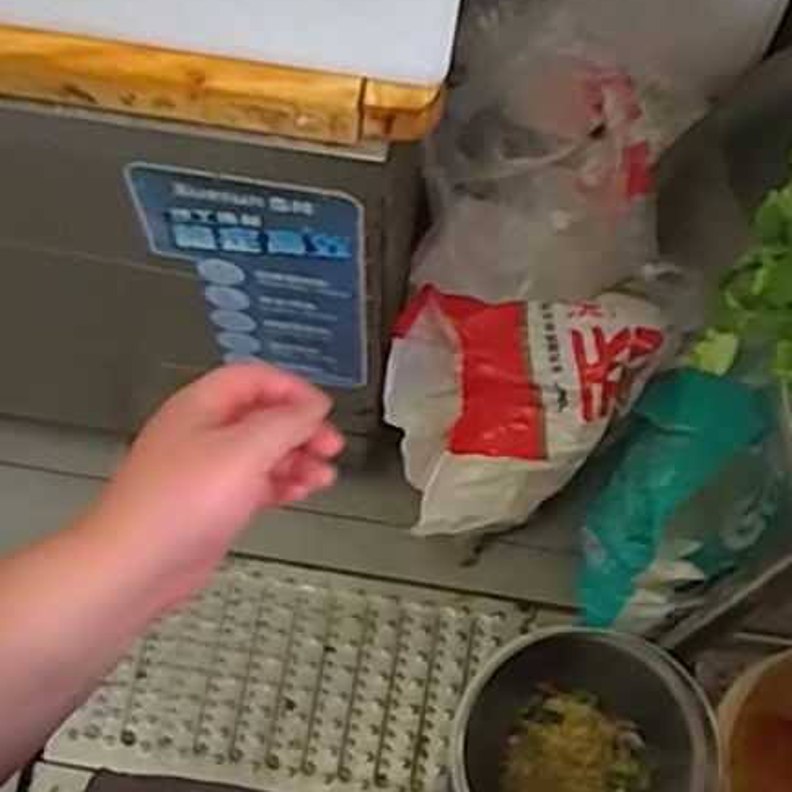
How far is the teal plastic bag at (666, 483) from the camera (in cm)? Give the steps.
Edge pixels: (742, 378), (626, 629)
Real size ≈ 31.3 cm
Size in the image = √((742 - 626)² + (629 - 378)²) = 277 px
Focal length ≈ 1080 px
Depth = focal length × real size / size in the image = 1080 × 31.3 / 277 = 122.0 cm
